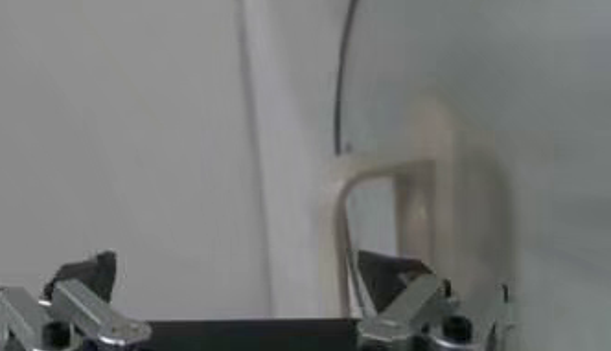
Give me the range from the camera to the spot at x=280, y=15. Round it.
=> Close to 17 in.
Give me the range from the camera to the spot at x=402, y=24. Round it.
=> Close to 11 in.
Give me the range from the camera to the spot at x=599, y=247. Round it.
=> Close to 8 in.
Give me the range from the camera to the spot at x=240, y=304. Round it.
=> Close to 24 in.
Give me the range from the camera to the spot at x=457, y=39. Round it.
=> Close to 9 in.
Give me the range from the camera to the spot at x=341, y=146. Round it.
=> Close to 14 in.
